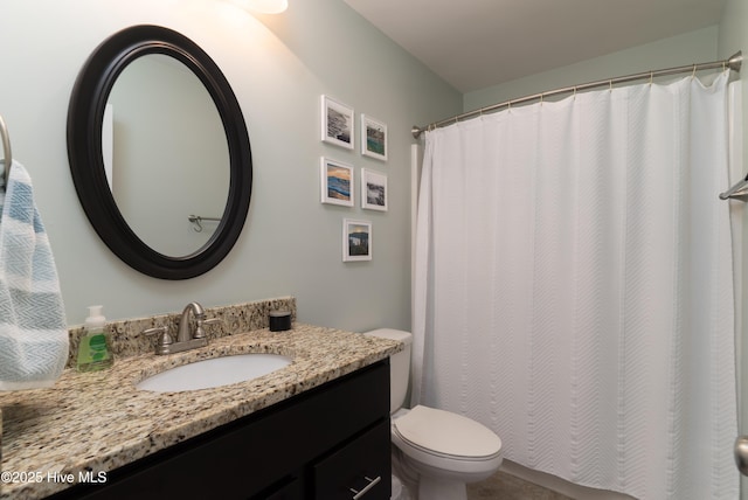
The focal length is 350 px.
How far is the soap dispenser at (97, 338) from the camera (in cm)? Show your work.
Endpoints: (90, 306), (97, 370)
Actual size ≈ 16.1 cm
Size in pixels = √((97 − 90)² + (370 − 306)²) = 64 px
Distance from the camera = focal length × actual size ÷ size in pixels = 350 × 16.1 ÷ 64 = 88.0 cm
